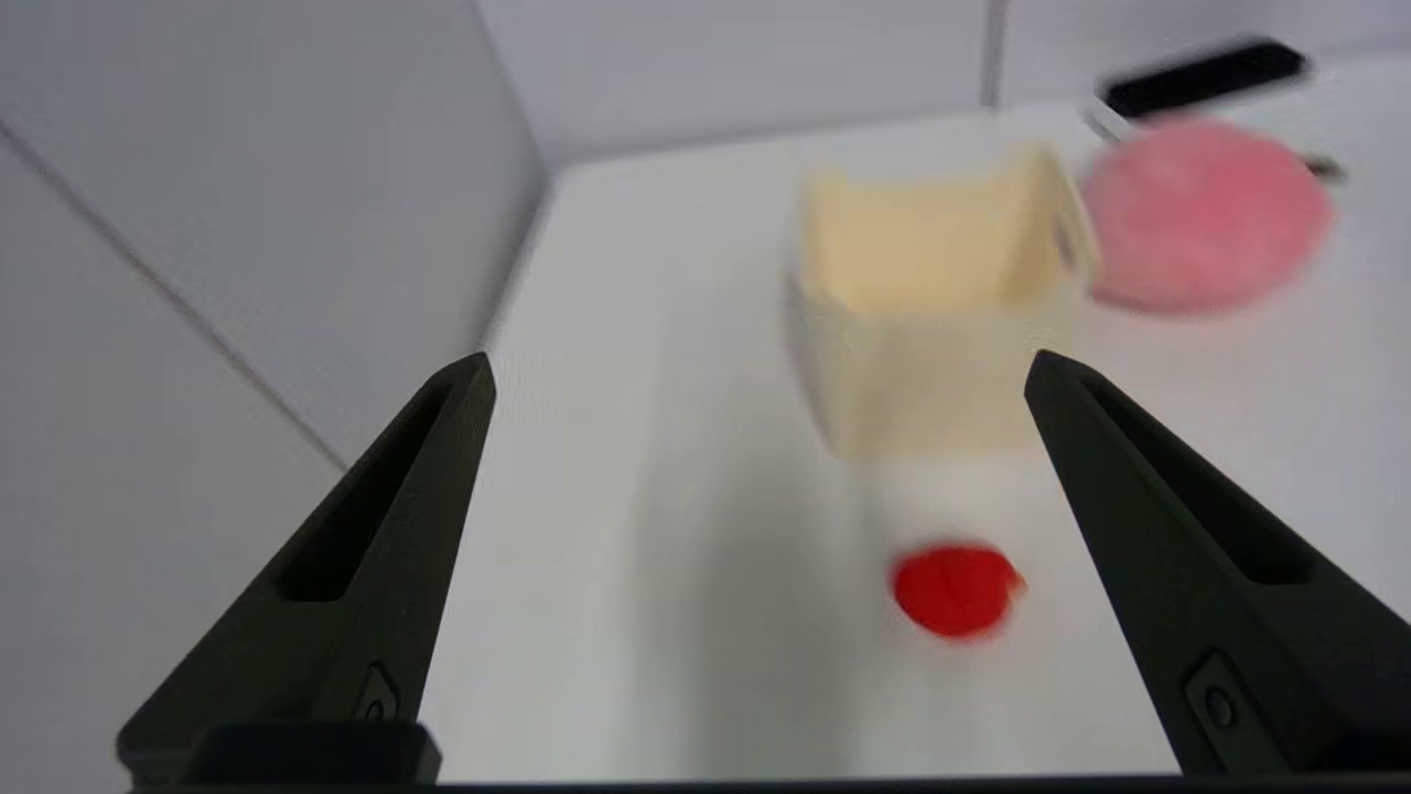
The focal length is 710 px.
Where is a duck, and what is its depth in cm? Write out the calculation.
Pixel: (956, 590)
Opposite edges: (927, 630), (977, 543)
Span in the image = sqrt((977 - 927)**2 + (630 - 543)**2) = 100 px
Real span ~ 4.5 cm
Depth = focal length * real span / span in the image = 710 * 4.5 / 100 = 31.9 cm
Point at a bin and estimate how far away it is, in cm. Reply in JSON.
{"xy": [937, 298], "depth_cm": 38.5}
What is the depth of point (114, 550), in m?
0.283
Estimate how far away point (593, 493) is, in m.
0.413
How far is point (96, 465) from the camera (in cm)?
27.8
